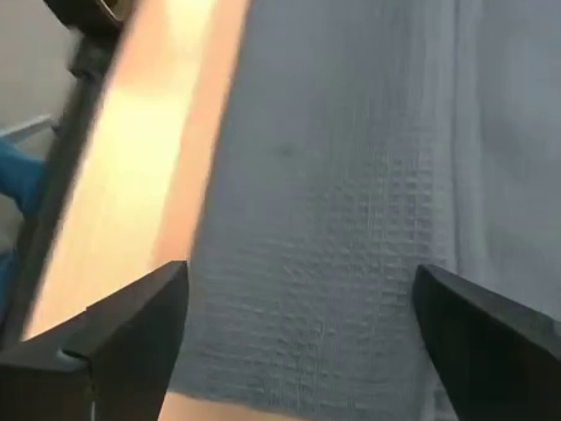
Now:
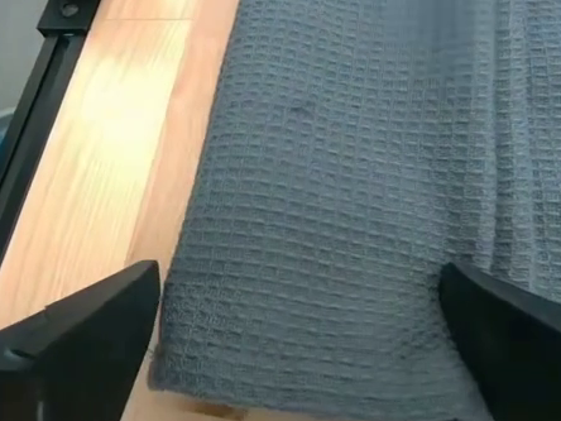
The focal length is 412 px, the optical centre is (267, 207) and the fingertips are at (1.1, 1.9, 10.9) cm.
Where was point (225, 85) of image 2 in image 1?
[226, 126]
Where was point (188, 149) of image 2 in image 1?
[198, 174]
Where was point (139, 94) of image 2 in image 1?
[157, 126]
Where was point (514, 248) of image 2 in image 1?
[470, 261]
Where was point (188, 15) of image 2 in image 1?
[196, 57]
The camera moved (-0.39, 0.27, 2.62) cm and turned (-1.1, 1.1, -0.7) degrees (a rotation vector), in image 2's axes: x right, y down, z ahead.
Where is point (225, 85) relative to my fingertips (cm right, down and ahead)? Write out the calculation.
In image 1: (226, 126)
Lens distortion: small
With the camera's turn undone = (226, 126) rotated by (1.1, -1.1, 0.7) degrees = (219, 117)
Parallax in y = 117 - 85 = 32 px
Pixels from centre = 117 - 207 = -90 px
Depth = (focal length × move down - pixels from centre × move ahead) / parallax = (412 × 0.27 - (-90) × 2.62) / 32 = (111.24 - (-235.8)) / 32 = 347.04 / 32 = 10.8 cm
Right of the camera = (x - centre x) × depth / focal length = (225 - 267) × 10.8 / 412 = -1.1 cm
Down from the camera = (y - centre y) × depth / focal length = (85 - 207) × 10.8 / 412 = -3.2 cm
From the fingertips = (right, down, depth) - fingertips = (-1.1, -3.2, 10.8) - (1.1, 1.9, 10.9) = (-2.2, -5.1, -0.1) cm
Would closing now pinch that exact spot? no
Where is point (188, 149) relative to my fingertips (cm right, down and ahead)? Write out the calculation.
In image 1: (198, 174)
Lens distortion: small
With the camera's turn undone = (198, 174) rotated by (1.1, -1.1, 0.7) degrees = (190, 165)
Parallax in y = 165 - 149 = 16 px
Pixels from centre = 165 - 207 = -42 px
Depth = (focal length × move down - pixels from centre × move ahead) / parallax = (412 × 0.27 - (-42) × 2.62) / 16 = (111.24 - (-110.04)) / 16 = 221.28 / 16 = 13.8 cm
Right of the camera = (x - centre x) × depth / focal length = (188 - 267) × 13.8 / 412 = -2.6 cm
Down from the camera = (y - centre y) × depth / focal length = (149 - 207) × 13.8 / 412 = -1.9 cm
From the fingertips = (right, down, depth) - fingertips = (-2.6, -1.9, 13.8) - (1.1, 1.9, 10.9) = (-3.7, -3.8, 2.9) cm
Would closing now pinch that exact spot? no
